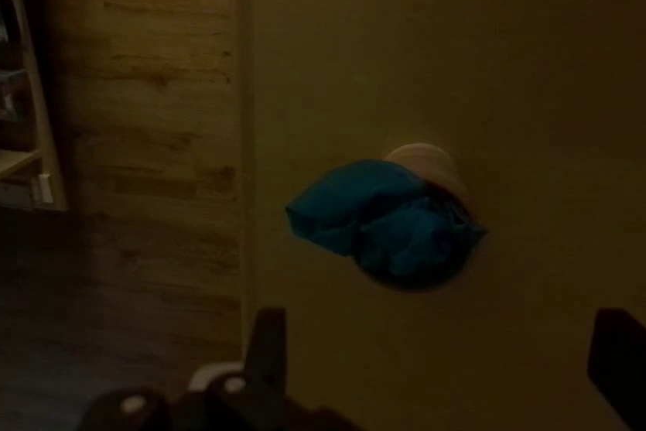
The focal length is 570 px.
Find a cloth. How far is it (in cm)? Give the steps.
Location: (387, 222)
Opposite edges: (315, 181), (463, 264)
Size in pixels = √((463 - 315)² + (264 - 181)²) = 170 px
Physical size ≈ 13.4 cm
Distance = focal length · physical size / size in pixels = 570 · 13.4 / 170 = 44.9 cm
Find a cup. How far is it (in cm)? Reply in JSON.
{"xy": [422, 159], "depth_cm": 49.0}
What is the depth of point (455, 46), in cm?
49.2
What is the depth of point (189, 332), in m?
1.71
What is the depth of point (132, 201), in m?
1.52
